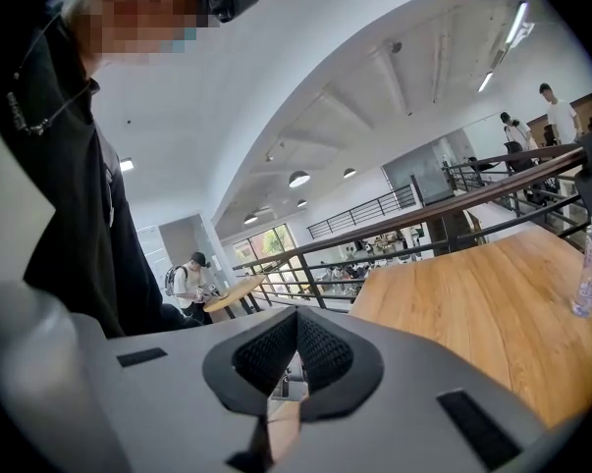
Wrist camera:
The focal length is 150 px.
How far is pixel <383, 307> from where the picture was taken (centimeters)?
About 50.6 centimeters
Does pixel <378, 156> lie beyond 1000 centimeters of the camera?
No
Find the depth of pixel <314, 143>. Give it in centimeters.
About 450.0 centimeters
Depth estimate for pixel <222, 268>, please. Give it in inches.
About 111.4 inches
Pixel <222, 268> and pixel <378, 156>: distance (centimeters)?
About 666.3 centimeters
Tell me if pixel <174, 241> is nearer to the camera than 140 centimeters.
No
